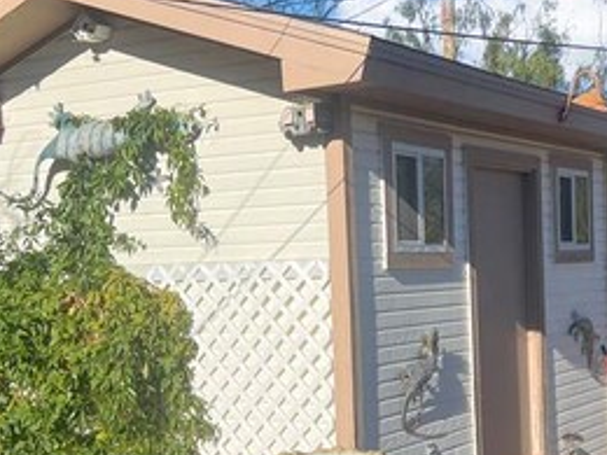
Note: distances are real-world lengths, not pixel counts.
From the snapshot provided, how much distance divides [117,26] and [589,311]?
445 centimetres

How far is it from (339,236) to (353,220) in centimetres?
14

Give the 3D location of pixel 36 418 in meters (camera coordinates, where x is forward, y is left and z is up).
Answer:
(6.66, 1.57, -1.14)

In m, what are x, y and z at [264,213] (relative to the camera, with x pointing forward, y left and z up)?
(6.39, 0.21, 0.07)

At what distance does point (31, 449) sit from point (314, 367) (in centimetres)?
186

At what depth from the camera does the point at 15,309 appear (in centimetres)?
688

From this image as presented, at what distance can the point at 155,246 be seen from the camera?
6912mm

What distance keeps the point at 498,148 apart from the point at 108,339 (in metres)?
3.03

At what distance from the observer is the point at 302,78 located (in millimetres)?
5834

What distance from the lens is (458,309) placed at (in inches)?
277

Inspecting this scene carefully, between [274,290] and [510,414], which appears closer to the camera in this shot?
[274,290]

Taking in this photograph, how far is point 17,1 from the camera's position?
6891 mm

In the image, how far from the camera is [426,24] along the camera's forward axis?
80.9ft

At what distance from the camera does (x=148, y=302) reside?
6.68m

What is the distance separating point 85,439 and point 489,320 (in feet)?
9.30

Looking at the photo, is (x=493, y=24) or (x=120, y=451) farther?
(x=493, y=24)

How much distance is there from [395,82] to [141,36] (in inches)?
71.5

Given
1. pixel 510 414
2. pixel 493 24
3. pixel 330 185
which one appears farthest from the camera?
pixel 493 24

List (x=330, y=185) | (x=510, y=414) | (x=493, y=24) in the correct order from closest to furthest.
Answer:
(x=330, y=185), (x=510, y=414), (x=493, y=24)

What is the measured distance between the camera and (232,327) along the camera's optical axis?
650 cm

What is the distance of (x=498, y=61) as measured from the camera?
24479mm

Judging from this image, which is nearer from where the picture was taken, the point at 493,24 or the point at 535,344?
the point at 535,344

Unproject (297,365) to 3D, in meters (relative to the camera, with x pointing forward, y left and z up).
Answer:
(6.18, 0.03, -0.77)
